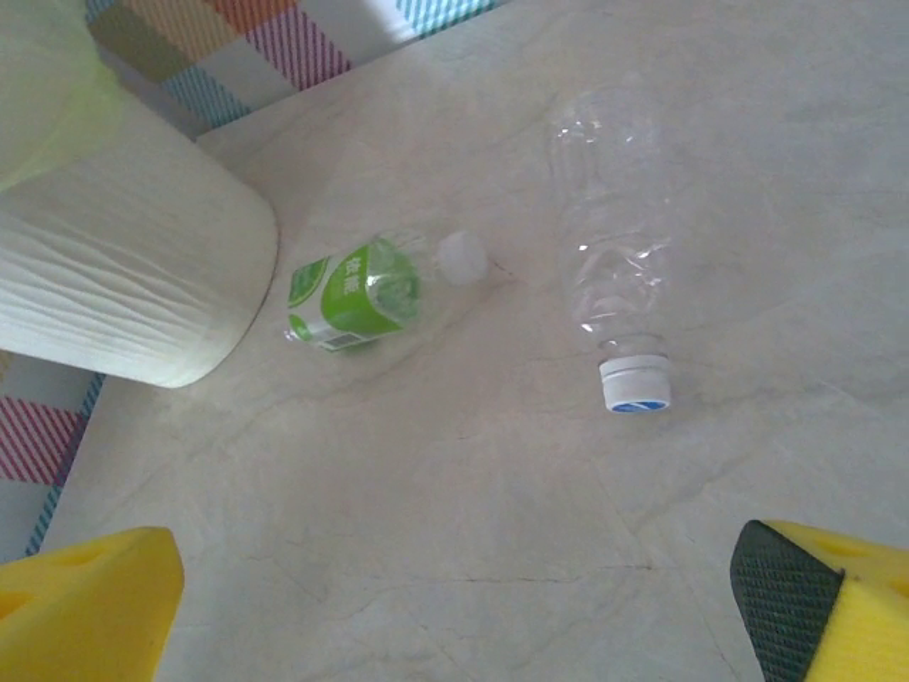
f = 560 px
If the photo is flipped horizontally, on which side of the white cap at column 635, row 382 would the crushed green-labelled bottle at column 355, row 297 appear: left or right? right
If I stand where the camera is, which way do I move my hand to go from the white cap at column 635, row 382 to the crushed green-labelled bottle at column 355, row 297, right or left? left
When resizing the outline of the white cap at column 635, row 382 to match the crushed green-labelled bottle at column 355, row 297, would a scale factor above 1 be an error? no
